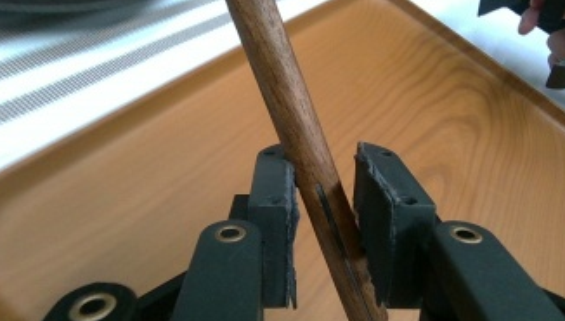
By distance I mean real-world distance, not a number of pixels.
Input: I'm wondering how far the spot at pixel (550,110) is from the spot at pixel (532,144). Use a full sentence.
Output: A string stretched from the spot at pixel (532,144) to the spot at pixel (550,110) would measure 66 mm.
Input: Locate the handle with one point.
Output: (288,106)
Input: Do you think the spot at pixel (482,313) or the spot at pixel (453,51) is closer to the camera? Use a full sentence.
Output: Between the spot at pixel (482,313) and the spot at pixel (453,51), the lens is nearest to the spot at pixel (482,313).
